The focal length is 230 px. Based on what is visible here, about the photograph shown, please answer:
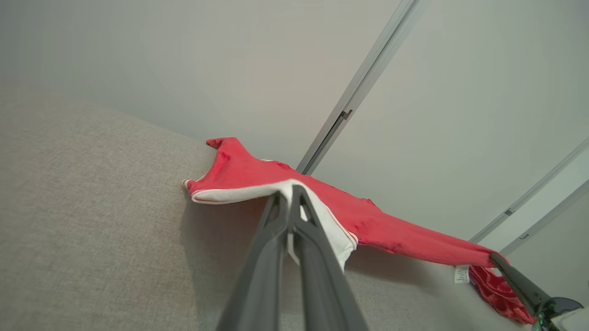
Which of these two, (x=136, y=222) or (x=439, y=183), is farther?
(x=439, y=183)

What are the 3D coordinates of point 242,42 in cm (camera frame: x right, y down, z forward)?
(-11.8, -27.4, 53.3)

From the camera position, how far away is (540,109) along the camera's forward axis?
76.5 centimetres

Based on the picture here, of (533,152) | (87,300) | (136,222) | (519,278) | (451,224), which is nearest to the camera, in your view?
(87,300)

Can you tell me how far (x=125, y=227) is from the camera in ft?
0.625

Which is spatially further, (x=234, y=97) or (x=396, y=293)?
(x=234, y=97)

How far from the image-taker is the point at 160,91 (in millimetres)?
558

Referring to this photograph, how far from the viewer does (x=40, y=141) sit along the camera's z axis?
222 millimetres

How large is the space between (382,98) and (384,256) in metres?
0.480

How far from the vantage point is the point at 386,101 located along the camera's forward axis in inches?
26.65

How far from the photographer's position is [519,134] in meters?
0.812

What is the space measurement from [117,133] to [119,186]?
0.380ft

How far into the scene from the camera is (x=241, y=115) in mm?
622

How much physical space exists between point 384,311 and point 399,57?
1.996 ft

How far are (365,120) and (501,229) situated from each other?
94.1cm

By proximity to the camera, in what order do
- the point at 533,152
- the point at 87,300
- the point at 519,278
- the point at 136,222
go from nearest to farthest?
1. the point at 87,300
2. the point at 136,222
3. the point at 519,278
4. the point at 533,152

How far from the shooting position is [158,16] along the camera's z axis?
0.478m

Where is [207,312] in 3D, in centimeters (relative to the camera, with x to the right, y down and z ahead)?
(-6.4, 11.5, 16.7)

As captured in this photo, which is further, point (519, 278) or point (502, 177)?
point (502, 177)

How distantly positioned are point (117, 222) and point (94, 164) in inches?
3.33

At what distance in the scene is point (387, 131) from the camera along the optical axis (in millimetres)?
732

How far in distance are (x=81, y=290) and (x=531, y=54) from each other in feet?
3.574

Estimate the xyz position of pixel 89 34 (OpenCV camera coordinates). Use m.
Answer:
(-0.440, -0.271, 0.472)
